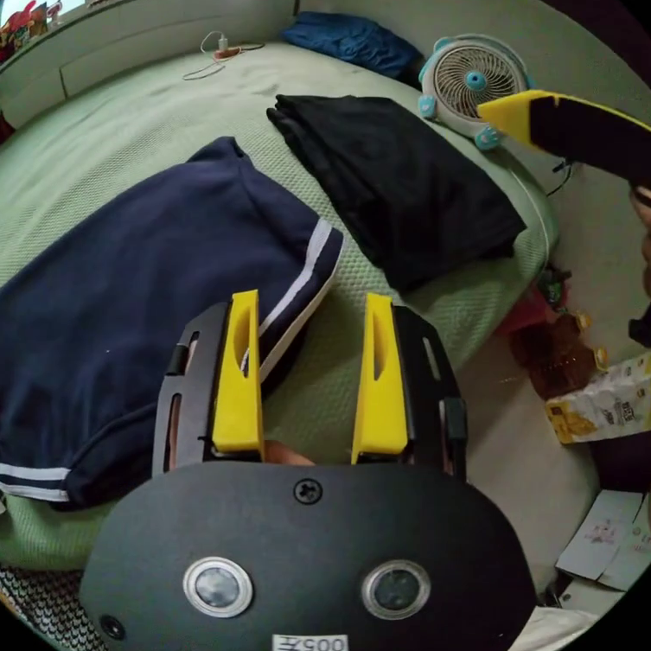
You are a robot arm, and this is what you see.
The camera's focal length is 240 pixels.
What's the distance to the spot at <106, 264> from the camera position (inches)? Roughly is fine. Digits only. 8
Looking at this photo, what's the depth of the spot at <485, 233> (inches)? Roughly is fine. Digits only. 11
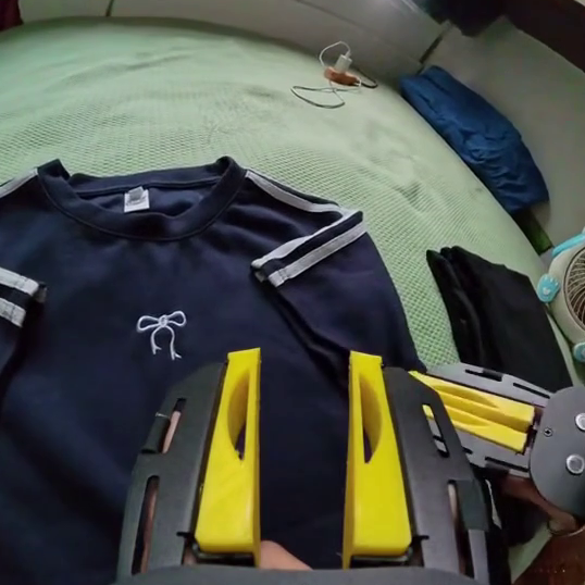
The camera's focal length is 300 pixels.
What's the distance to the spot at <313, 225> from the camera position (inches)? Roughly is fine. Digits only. 13
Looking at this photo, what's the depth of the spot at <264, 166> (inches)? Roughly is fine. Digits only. 16
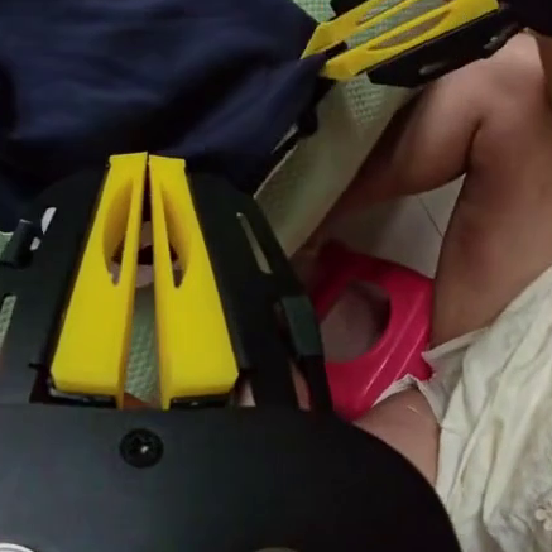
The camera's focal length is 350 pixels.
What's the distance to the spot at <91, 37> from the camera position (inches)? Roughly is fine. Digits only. 6
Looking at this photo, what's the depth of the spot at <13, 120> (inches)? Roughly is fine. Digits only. 6
